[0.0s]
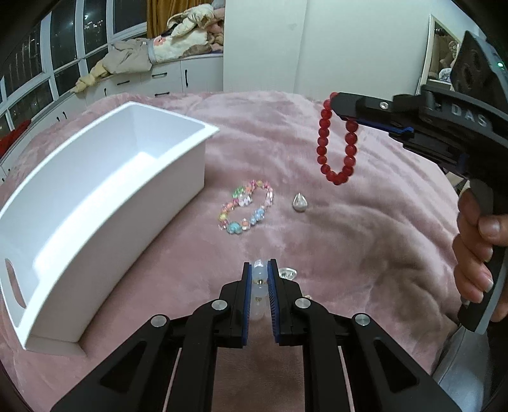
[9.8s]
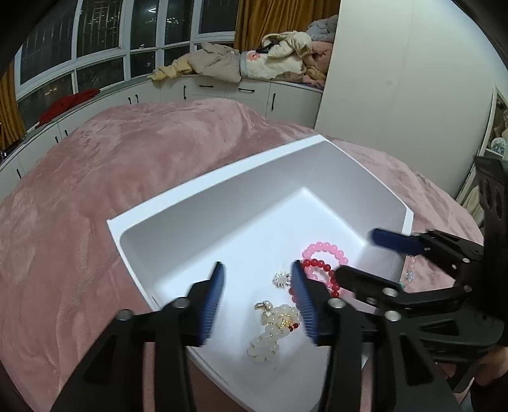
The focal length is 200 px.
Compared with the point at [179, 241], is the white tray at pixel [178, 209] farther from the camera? no
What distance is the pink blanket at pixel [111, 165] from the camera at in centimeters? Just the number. 24.8
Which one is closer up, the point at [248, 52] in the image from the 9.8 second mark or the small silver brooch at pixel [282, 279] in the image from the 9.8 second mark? small silver brooch at pixel [282, 279] in the image from the 9.8 second mark
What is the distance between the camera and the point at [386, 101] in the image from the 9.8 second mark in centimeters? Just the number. 72.7
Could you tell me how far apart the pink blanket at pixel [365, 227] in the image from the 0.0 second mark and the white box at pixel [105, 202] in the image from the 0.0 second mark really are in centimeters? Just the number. 28.5
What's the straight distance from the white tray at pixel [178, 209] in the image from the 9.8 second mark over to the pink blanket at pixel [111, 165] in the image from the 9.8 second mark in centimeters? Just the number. 22.7
